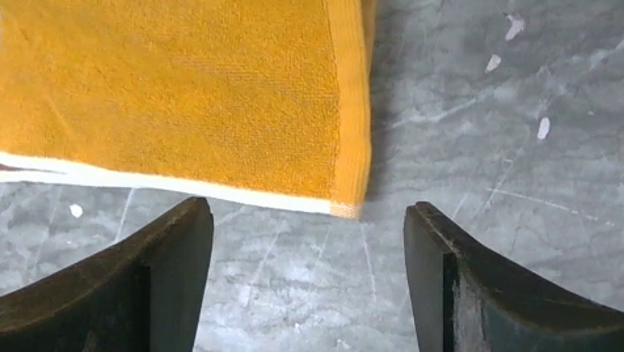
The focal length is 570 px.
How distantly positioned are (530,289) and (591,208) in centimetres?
14.9

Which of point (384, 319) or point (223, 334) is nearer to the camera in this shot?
point (384, 319)

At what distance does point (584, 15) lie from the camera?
0.670ft

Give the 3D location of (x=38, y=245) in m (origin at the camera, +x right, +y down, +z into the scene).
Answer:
(-0.144, 0.036, 0.306)

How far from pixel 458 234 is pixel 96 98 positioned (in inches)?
8.35

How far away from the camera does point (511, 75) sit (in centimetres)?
21.6

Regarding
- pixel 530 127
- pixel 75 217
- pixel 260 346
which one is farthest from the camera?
pixel 75 217

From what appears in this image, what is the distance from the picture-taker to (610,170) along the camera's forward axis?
8.25 inches

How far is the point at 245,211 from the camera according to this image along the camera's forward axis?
26.2cm

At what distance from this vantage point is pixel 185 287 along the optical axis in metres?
0.13

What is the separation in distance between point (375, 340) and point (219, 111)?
122 millimetres

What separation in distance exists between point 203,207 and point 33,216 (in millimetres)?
201

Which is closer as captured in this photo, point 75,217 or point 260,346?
point 260,346

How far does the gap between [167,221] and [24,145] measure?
7.68 inches

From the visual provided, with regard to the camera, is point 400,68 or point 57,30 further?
point 57,30

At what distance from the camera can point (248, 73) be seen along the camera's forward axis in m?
0.25

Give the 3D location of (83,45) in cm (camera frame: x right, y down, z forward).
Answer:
(-11.0, -6.3, 27.2)

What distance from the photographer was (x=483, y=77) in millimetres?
220

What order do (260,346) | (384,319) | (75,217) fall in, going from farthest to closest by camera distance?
(75,217) → (260,346) → (384,319)

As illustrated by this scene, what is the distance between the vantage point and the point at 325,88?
233 millimetres

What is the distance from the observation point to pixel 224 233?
0.878 ft

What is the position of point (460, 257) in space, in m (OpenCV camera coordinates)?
(0.026, 0.014, 0.098)

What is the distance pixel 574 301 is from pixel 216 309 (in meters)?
0.22
